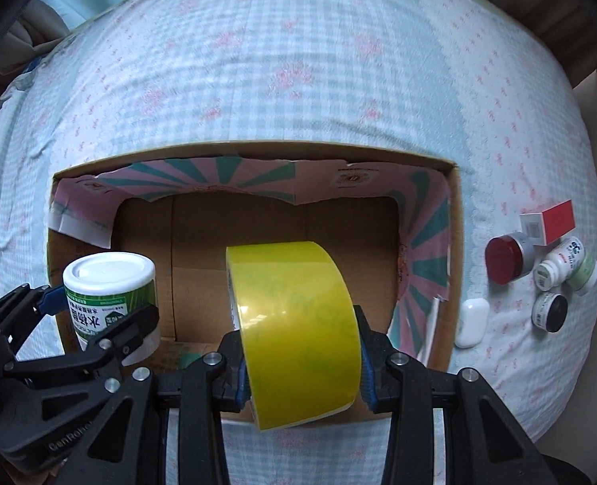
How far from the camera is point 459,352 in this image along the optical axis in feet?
0.70

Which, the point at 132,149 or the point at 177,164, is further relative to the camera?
the point at 132,149

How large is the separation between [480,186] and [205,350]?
0.32 m

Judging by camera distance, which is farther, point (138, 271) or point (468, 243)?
point (468, 243)

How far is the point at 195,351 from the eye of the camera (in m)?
0.19

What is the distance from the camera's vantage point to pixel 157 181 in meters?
0.17

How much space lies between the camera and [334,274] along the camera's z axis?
0.308ft

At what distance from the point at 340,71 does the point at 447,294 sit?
0.23 metres

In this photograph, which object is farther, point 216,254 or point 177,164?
point 216,254

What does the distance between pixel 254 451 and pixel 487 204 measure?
1.305ft

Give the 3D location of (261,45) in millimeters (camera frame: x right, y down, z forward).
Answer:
(-43, -225, 209)

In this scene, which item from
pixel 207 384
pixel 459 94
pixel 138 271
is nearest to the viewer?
pixel 207 384

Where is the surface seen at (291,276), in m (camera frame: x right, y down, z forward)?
(-0.003, 0.013, 0.091)

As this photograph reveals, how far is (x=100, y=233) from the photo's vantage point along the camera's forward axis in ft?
0.60

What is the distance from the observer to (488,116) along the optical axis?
0.665 ft

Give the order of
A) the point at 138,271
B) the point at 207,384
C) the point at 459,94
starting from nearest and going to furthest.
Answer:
1. the point at 207,384
2. the point at 138,271
3. the point at 459,94

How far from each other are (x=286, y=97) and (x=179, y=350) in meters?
0.26

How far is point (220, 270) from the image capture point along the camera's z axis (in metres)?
0.21

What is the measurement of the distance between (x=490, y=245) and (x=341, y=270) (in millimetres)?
171

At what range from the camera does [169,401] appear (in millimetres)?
60

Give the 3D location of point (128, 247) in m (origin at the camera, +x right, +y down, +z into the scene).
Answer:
(-0.180, 0.004, 0.213)

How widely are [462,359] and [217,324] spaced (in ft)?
0.90

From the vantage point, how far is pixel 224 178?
0.17 m
